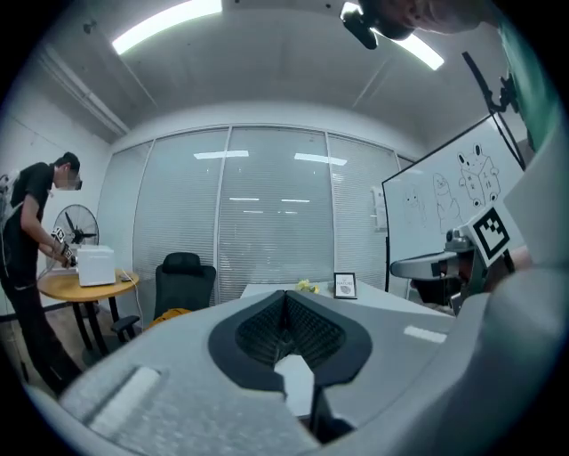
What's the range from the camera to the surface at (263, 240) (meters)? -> About 1.192 m.
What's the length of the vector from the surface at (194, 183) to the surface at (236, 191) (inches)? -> I'd say 18.6 in.
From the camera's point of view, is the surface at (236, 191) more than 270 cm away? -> no
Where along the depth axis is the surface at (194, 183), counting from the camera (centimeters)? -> It's about 118.0 cm away.
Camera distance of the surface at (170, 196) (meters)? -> The camera is 1.137 m from the surface at (170, 196).
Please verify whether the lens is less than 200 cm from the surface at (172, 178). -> yes
